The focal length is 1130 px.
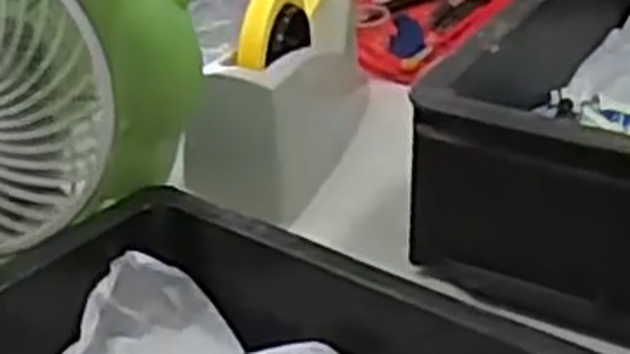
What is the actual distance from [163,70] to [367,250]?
7.58 inches

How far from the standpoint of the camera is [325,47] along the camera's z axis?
2.599ft

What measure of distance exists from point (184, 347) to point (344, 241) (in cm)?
16.6

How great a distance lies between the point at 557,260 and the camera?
2.013ft

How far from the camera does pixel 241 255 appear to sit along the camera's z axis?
582 mm

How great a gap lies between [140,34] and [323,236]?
0.201 m

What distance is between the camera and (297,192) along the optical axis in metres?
0.716

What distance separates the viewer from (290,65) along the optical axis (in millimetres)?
719

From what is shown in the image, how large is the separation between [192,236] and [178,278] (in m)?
0.026

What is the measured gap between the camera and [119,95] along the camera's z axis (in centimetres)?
55.4

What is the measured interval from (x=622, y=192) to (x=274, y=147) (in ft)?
0.706

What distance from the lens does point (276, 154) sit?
0.691 metres

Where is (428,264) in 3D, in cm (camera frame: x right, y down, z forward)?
(6.6, 5.1, 65.5)

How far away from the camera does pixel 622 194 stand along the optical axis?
57.8 centimetres

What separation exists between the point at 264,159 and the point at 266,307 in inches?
5.28

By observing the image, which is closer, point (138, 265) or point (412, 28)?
point (138, 265)

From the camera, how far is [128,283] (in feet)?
1.818

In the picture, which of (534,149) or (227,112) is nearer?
(534,149)

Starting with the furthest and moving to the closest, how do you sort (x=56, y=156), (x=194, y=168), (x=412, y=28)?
(x=412, y=28), (x=194, y=168), (x=56, y=156)

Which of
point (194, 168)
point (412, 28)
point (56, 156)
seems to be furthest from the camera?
point (412, 28)

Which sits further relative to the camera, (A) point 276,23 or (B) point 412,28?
(B) point 412,28

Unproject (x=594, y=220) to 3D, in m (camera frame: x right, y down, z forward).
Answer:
(0.146, 0.023, 0.591)

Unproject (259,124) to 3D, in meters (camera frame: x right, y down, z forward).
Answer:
(-0.034, -0.031, 0.685)
